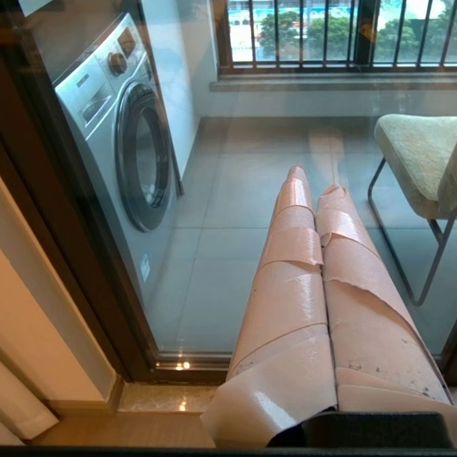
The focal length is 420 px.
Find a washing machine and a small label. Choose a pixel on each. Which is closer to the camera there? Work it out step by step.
Washing machine: at (106, 89), depth ≈ 72.3 cm
Small label: at (146, 261), depth ≈ 104.1 cm
Depths: 72.3 < 104.1
Closer to the camera: washing machine
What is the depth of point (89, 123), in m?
0.77
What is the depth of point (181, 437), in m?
1.23
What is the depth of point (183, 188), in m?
0.88
